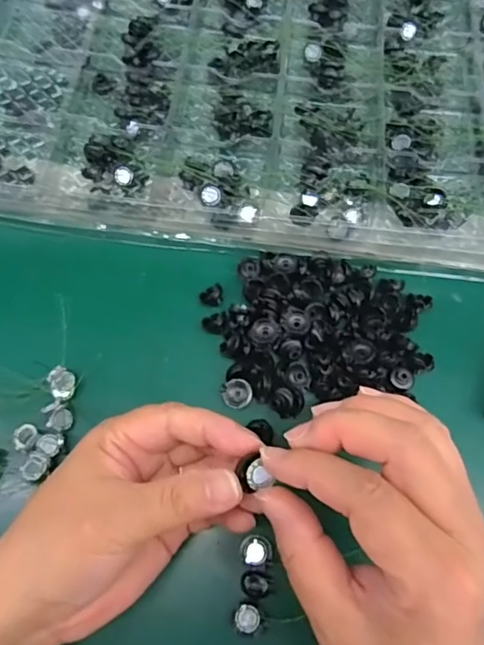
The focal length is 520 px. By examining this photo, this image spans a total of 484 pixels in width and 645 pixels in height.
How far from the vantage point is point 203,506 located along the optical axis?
0.207 m

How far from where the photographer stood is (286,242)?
346 mm

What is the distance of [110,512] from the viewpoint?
0.205 m

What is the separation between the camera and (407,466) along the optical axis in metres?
0.184

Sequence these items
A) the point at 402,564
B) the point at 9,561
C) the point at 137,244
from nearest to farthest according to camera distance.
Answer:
the point at 402,564 → the point at 9,561 → the point at 137,244

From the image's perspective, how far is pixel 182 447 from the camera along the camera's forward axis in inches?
9.74

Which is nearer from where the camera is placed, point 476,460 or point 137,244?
point 476,460

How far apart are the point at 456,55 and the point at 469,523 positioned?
352mm

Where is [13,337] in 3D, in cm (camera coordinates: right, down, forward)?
(-14.4, 0.8, 33.4)

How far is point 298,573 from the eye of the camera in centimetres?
19.4

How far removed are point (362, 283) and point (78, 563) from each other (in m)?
0.219

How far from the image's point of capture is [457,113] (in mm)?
368

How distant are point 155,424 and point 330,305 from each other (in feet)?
0.456

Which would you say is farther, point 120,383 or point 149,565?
point 120,383

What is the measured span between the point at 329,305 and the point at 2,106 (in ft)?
0.873

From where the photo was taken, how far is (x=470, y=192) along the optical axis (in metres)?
0.341

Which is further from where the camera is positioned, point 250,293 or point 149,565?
point 250,293

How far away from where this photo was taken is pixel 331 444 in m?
0.195

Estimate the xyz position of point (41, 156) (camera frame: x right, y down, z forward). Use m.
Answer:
(-0.133, -0.111, 0.345)

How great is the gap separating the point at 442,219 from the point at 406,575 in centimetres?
24.2

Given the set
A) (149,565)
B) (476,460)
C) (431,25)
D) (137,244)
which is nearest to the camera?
(149,565)

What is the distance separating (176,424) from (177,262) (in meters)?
0.142

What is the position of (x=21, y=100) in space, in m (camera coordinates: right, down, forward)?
(-0.155, -0.158, 0.366)
